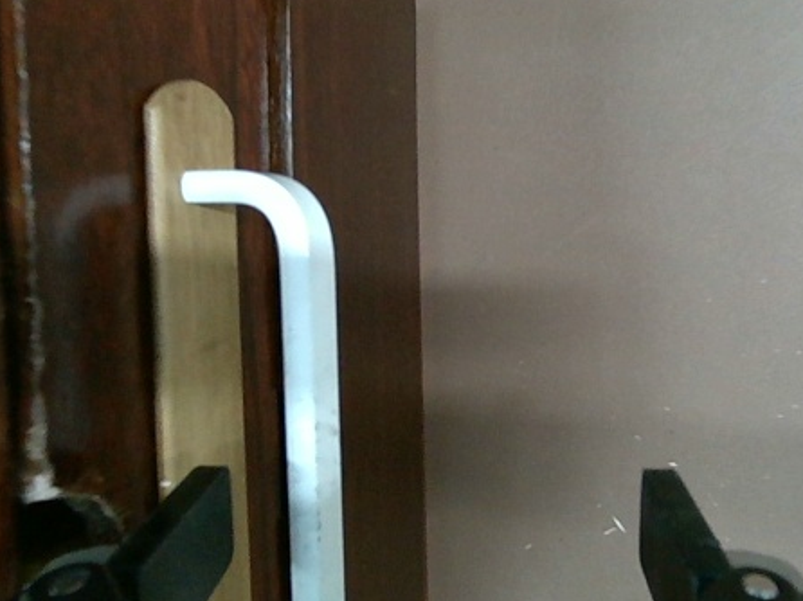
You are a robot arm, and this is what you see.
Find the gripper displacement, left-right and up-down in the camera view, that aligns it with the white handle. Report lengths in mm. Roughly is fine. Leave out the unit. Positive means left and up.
28, 67

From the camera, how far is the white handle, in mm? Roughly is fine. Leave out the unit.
150

